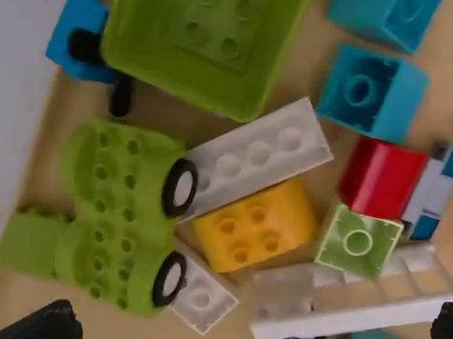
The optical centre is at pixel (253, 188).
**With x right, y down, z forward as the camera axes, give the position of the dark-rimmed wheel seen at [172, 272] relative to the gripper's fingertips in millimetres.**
(-40, 7, 89)

